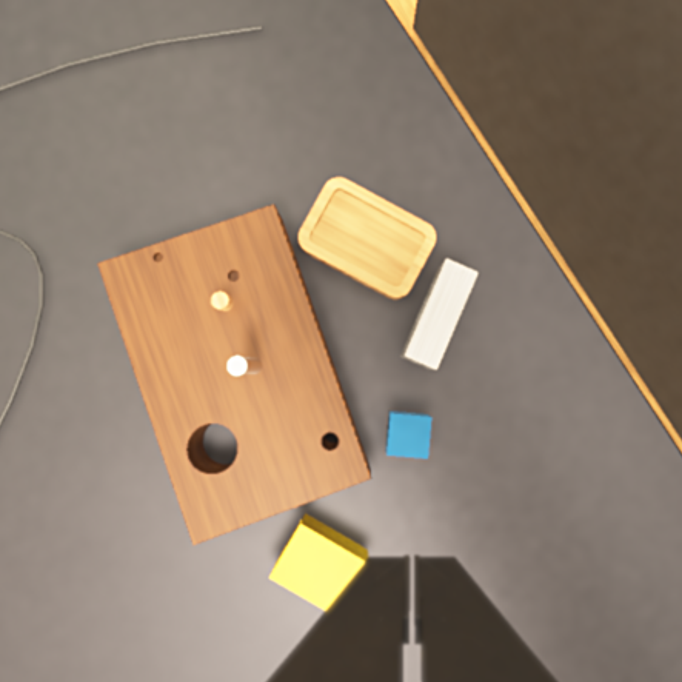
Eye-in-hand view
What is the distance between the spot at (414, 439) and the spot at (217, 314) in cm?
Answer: 14.6 cm
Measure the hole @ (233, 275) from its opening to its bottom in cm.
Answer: 0.6 cm
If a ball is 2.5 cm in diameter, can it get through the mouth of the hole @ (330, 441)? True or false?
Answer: false
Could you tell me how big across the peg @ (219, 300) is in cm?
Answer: 1.0 cm
